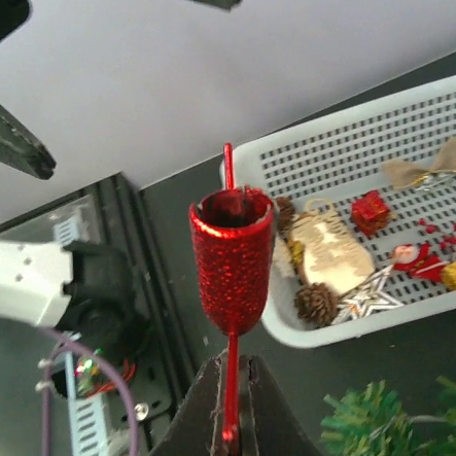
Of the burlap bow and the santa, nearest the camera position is the santa.
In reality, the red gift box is 1.6 inches wide.
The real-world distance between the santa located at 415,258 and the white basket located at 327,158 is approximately 6.3 inches.
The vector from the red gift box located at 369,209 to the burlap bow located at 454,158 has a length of 5.7 inches.
